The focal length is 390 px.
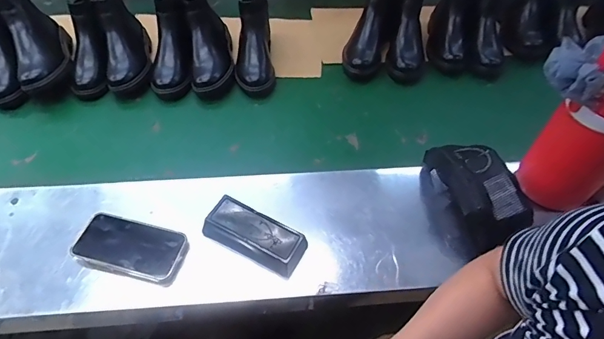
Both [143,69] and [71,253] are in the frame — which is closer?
[71,253]

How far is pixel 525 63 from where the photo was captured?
0.996m

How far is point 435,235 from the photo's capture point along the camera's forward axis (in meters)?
0.647

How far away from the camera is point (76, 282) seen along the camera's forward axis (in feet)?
1.923

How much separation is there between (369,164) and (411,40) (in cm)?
34.0

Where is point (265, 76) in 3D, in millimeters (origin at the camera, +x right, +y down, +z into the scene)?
(-82, -209, 879)

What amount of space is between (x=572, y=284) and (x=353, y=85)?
2.364 ft

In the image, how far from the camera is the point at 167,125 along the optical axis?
0.821m

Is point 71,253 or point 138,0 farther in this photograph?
point 138,0

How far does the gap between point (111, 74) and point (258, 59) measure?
322 mm

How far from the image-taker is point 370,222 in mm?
662

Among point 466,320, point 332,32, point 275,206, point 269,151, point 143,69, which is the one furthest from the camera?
point 332,32

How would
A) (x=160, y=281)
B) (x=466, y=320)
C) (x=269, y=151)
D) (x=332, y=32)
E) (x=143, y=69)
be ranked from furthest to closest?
(x=332, y=32)
(x=143, y=69)
(x=269, y=151)
(x=160, y=281)
(x=466, y=320)

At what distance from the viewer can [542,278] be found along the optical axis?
279 millimetres

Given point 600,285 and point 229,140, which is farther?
point 229,140

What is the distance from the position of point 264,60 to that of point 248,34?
0.216ft

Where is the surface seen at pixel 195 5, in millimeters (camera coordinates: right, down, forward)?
(-235, -362, 860)

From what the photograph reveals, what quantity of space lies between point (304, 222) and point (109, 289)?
31.2 centimetres

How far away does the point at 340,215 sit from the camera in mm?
669

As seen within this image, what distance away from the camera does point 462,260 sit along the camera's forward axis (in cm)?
61.8

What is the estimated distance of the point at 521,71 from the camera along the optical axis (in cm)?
90.5

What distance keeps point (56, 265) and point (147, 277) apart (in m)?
0.142

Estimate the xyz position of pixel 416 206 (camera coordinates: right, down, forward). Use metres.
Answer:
(0.196, 0.063, 0.675)
